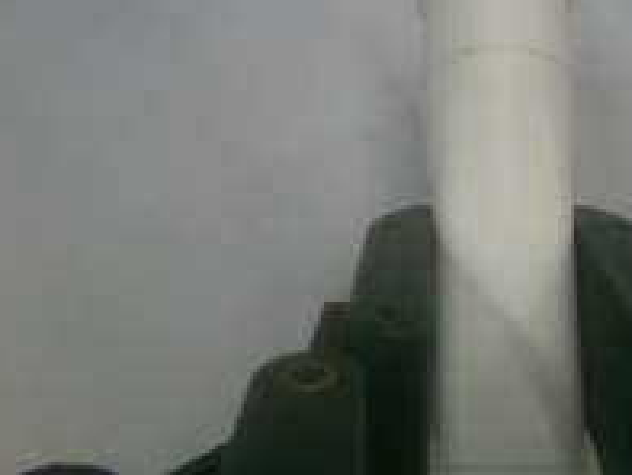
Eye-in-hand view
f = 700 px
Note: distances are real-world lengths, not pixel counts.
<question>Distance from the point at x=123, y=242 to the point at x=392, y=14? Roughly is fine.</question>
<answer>7 cm</answer>
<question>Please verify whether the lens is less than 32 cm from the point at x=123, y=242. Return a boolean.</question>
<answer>true</answer>
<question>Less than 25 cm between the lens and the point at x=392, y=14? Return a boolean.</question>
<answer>true</answer>
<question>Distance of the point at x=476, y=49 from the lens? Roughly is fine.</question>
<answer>9 cm</answer>
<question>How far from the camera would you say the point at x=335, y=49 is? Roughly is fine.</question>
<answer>15 cm</answer>
